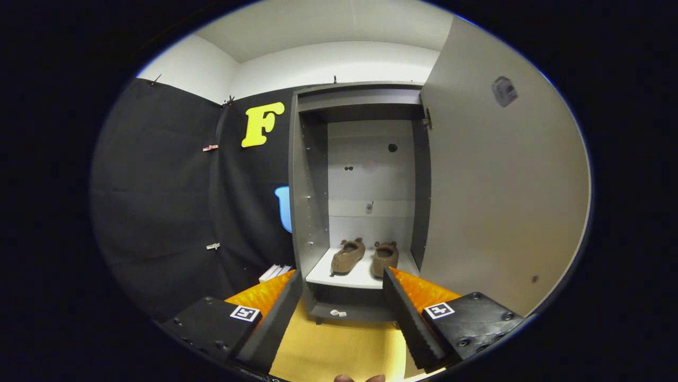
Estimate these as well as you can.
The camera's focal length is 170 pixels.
How far is it from the spot at pixel column 203, row 199 over to the tall grey shoe cabinet at column 308, row 174? No need to be exact.
Answer: About 0.81 meters
Let me know how far beyond the spot at pixel column 297, row 148 the spot at pixel column 213, row 263 sits along the viewing direction. No need to be exact.
Answer: About 0.38 meters
How far back from the lens is the tall grey shoe cabinet at column 308, row 174? No need to be exact.
Answer: About 0.52 meters
